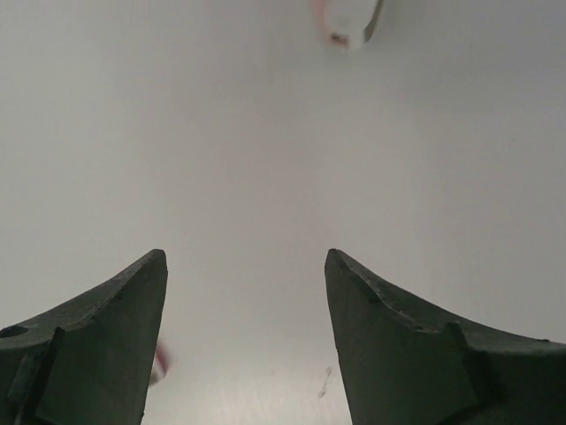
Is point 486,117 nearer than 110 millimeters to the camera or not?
no
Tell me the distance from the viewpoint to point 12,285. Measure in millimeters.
301 millimeters
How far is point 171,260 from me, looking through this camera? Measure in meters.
0.269 meters
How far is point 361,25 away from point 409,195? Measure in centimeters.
9.9 centimeters
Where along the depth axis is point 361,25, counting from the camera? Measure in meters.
0.207 meters
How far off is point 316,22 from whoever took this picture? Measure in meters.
0.234 meters
